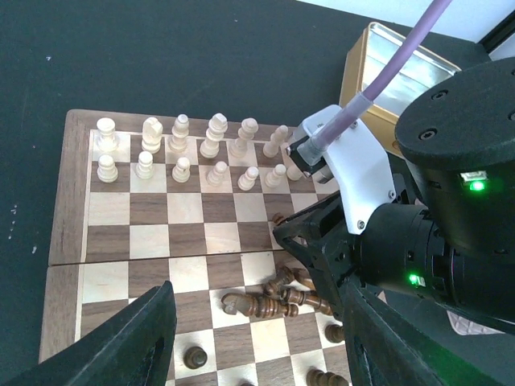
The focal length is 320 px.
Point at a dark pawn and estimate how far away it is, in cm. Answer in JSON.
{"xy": [195, 357], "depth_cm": 22.3}
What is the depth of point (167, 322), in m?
0.088
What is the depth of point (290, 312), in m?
0.258
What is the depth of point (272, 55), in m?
0.448
